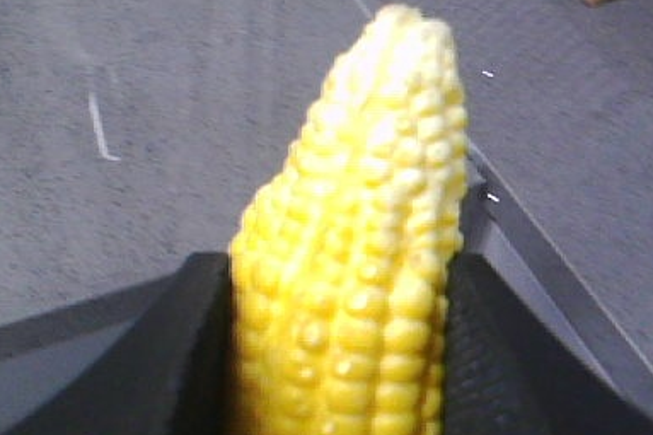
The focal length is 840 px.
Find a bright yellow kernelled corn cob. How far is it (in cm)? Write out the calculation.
Position in the image: (345, 243)
Edges: (233, 270), (444, 277)
Size in the image = √((444 − 233)² + (277 − 270)²) = 211 px
Physical size ≈ 2.7 cm
Depth = focal length × physical size ÷ size in the image = 840 × 2.7 ÷ 211 = 10.7 cm
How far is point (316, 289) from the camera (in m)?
0.10
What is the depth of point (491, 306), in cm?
9.6
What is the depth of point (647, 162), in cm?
66.3
